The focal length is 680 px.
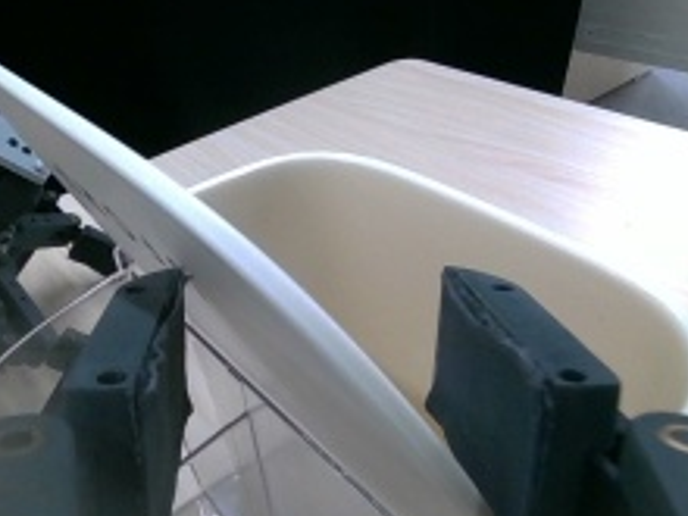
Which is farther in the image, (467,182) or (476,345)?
(467,182)

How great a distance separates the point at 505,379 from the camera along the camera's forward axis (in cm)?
8.3

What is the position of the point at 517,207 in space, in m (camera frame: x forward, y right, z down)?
(0.464, 0.111, -0.032)

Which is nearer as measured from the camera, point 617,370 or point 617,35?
point 617,370

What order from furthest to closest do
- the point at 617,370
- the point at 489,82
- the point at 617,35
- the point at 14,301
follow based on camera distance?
the point at 617,35
the point at 489,82
the point at 14,301
the point at 617,370

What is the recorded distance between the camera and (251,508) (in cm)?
28.1

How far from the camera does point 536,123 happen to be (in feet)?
1.861

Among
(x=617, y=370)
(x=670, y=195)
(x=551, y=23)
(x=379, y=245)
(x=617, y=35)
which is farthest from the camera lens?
(x=617, y=35)

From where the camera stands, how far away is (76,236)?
398 mm

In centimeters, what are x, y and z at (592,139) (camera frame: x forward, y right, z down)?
(53.4, 18.2, -8.8)

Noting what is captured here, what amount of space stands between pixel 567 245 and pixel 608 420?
4.46 inches

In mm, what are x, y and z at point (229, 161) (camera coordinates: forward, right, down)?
(562, -96, -81)

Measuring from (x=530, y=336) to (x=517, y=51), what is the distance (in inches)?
59.64

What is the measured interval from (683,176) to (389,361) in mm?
318

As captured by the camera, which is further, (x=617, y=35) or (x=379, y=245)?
(x=617, y=35)

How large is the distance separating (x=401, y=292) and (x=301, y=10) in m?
0.952

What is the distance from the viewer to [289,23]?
1.089m

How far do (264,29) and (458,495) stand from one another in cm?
106.2

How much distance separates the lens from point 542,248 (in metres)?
0.188

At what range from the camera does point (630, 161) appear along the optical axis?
19.80 inches

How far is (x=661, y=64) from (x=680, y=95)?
0.098m

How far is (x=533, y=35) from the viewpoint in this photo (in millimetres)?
1507

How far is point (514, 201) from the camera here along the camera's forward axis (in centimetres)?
47.2
